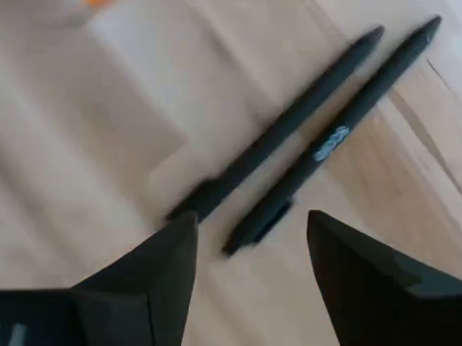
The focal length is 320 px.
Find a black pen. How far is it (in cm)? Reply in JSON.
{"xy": [273, 204], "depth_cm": 15.2}
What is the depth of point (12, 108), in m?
0.15
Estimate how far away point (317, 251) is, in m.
0.10
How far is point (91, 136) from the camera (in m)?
0.15
